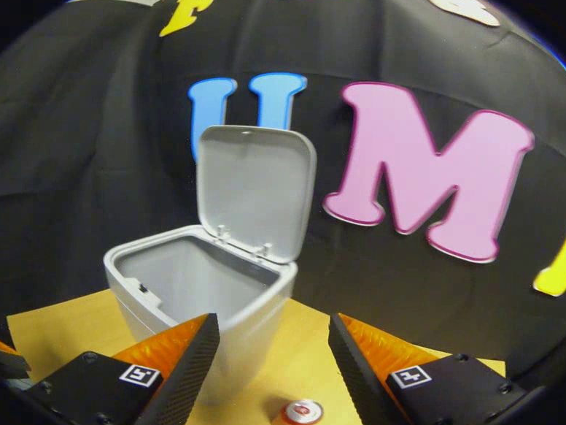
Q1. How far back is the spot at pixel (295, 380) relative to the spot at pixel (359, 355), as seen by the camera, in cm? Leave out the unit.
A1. 27

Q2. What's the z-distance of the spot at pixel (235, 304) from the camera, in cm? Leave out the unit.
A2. 36

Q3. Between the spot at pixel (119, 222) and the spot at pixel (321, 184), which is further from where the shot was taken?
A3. spot at pixel (119, 222)

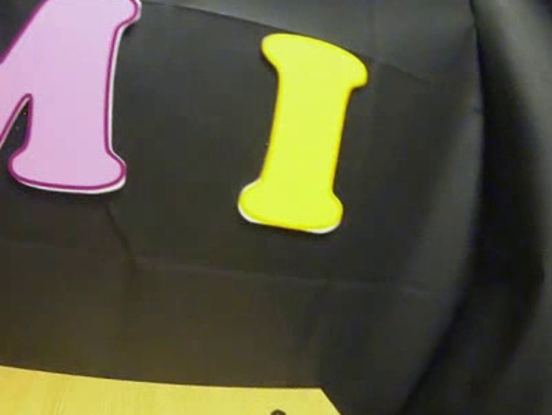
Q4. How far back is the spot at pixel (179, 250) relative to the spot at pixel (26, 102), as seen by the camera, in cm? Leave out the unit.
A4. 10

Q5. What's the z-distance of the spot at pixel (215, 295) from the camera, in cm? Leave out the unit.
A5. 57

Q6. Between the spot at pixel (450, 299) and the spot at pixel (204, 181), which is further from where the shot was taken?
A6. spot at pixel (450, 299)

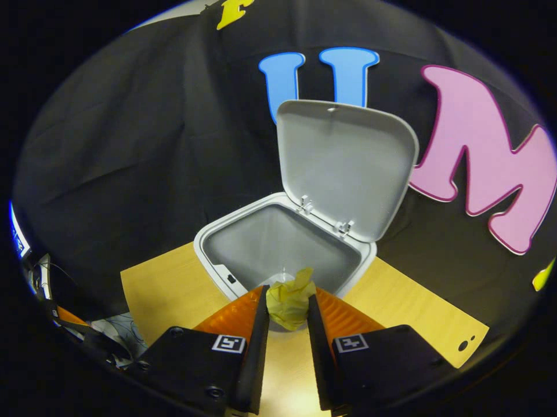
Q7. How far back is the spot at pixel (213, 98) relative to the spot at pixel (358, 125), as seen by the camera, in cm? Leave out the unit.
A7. 37

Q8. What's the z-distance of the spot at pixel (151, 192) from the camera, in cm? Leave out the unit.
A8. 60

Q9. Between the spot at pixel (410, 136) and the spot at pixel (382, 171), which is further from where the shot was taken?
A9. spot at pixel (382, 171)

